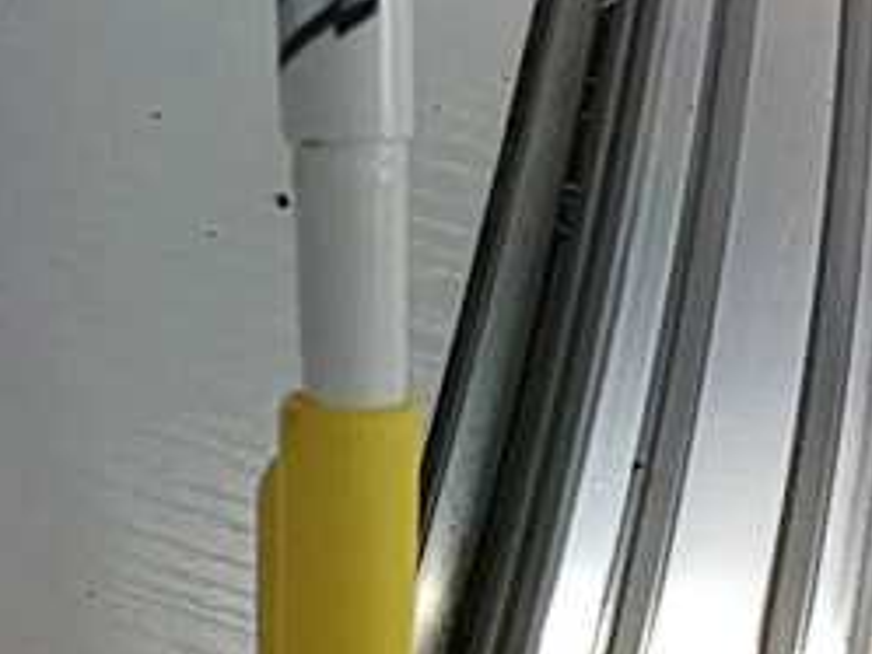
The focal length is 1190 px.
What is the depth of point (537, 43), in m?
0.23
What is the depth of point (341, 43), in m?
0.08
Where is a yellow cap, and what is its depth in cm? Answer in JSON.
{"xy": [341, 477], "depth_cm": 8.6}
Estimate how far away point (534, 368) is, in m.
0.20
